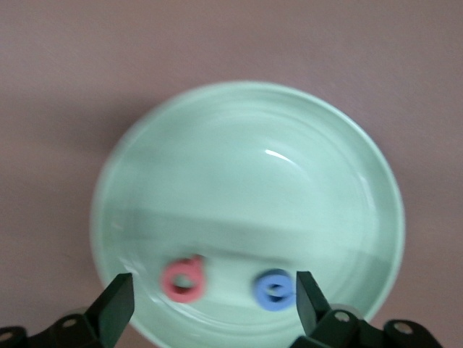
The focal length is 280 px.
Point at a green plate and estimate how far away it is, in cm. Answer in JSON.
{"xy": [246, 145], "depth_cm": 18.9}
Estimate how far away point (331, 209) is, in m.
0.196
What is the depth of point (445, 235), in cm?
20.2
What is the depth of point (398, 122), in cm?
18.8
